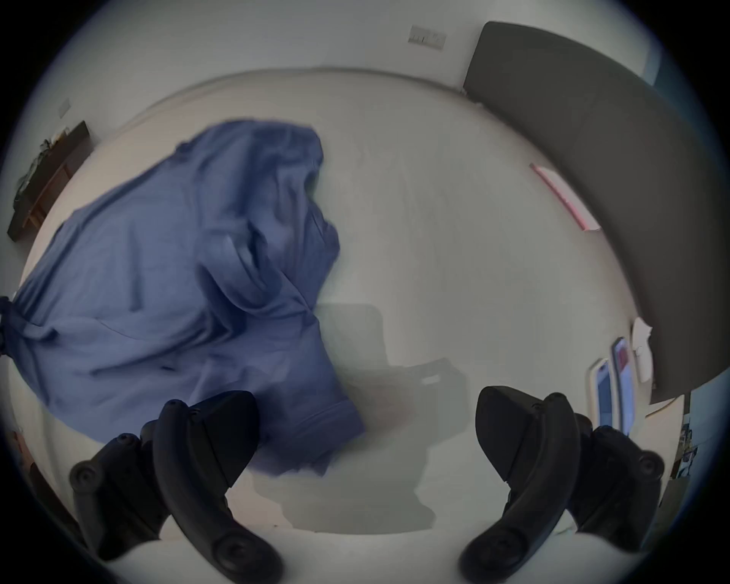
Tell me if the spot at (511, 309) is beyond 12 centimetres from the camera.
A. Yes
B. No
A
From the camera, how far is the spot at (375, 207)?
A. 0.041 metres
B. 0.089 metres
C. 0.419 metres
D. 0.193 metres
D
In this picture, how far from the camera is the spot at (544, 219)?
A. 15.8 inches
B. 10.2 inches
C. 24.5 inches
B
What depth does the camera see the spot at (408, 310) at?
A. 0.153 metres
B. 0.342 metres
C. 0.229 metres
A
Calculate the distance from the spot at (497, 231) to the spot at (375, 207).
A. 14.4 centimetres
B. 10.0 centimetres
A
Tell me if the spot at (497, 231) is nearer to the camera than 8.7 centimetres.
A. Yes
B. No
B
